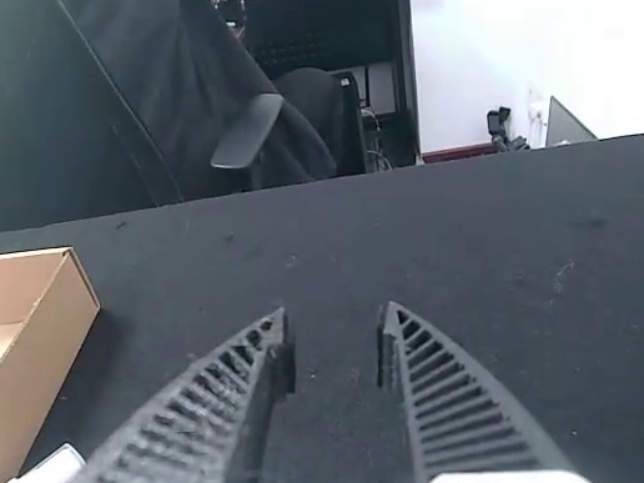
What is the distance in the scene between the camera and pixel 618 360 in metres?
0.268

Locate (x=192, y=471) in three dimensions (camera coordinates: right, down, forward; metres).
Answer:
(-0.020, 0.035, 0.088)

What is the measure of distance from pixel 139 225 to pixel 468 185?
24.6 cm

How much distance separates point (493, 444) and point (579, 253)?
270 mm

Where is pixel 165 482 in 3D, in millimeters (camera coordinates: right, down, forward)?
(-23, 36, 86)

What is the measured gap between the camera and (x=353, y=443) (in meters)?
0.258

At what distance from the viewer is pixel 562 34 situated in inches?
39.72

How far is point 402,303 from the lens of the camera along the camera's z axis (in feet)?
1.051

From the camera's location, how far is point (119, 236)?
0.426 metres

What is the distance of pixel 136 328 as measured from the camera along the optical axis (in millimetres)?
343

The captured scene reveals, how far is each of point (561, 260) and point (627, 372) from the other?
0.082 m

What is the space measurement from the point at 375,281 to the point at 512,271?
80 mm

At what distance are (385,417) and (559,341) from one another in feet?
0.317

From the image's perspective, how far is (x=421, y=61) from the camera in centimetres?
141.9

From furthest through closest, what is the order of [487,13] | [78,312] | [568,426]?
[487,13]
[78,312]
[568,426]

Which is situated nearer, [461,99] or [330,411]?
[330,411]

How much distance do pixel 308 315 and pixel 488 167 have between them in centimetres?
18.4

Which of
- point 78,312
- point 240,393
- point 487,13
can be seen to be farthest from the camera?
point 487,13

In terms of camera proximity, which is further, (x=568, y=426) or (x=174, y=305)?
(x=174, y=305)

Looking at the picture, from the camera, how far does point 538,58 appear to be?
114.1 cm

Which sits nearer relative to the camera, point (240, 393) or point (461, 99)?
point (240, 393)

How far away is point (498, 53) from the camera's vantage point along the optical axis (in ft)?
4.379

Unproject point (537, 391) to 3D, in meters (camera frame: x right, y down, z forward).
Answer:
(0.100, 0.069, 0.262)
